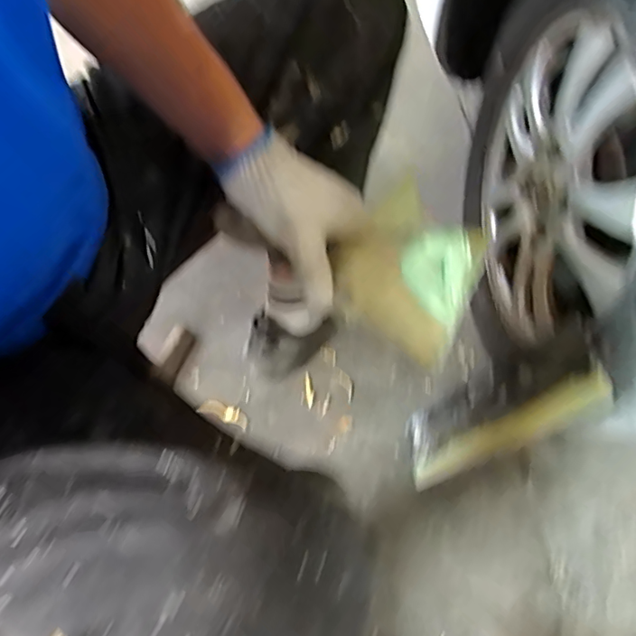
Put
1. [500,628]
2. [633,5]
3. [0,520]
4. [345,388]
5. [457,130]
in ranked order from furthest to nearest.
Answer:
[457,130] → [345,388] → [500,628] → [633,5] → [0,520]

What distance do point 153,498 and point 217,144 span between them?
0.826 feet

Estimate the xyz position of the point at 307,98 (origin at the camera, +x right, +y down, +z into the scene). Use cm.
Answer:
(-0.9, -19.9, 46.6)

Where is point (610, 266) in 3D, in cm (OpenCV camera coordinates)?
(29.0, -5.1, 50.9)

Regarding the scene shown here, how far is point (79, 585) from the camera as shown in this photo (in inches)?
8.11

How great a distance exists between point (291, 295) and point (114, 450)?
459mm

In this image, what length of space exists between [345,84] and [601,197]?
277 mm

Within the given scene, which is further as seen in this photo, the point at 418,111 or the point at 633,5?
the point at 418,111

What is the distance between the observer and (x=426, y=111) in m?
1.19

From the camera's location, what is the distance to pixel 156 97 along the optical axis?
37.5 centimetres

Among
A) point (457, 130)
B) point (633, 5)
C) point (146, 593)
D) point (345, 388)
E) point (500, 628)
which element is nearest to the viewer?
point (146, 593)

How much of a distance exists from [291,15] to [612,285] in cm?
38.5

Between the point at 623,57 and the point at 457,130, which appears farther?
the point at 457,130

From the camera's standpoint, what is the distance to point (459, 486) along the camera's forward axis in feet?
2.42

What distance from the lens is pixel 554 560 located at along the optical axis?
677 millimetres

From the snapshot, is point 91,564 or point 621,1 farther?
point 621,1

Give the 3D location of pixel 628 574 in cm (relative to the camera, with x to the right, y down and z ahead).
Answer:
(40.5, 33.5, 67.0)

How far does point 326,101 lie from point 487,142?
0.41 m

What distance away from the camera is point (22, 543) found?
0.22 meters

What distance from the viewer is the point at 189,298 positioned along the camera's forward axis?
0.83 meters

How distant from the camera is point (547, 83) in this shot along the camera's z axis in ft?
2.07

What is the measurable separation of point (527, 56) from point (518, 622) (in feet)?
2.36

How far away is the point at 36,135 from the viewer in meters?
0.26
